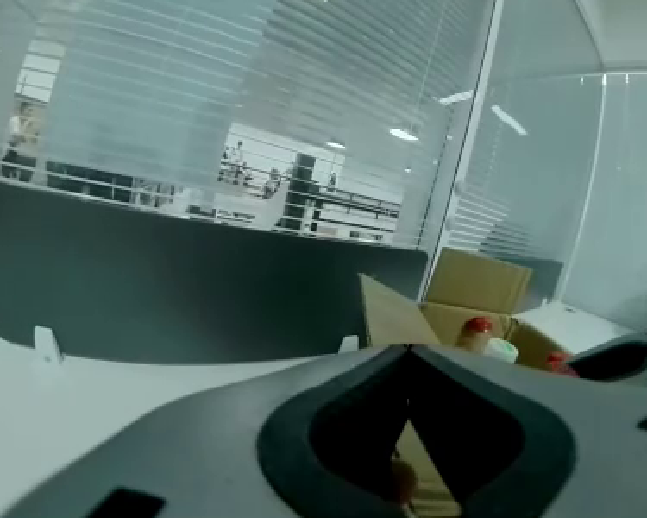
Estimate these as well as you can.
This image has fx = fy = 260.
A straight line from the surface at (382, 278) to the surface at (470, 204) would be 0.34 meters long.
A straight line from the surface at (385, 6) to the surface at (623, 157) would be 1.70 meters long.
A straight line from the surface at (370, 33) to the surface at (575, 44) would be 1.25 meters long.
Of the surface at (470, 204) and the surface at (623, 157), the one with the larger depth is the surface at (623, 157).
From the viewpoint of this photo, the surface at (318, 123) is 0.45 meters away.
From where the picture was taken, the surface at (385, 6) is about 0.37 meters away.
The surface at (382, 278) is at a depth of 0.53 meters.
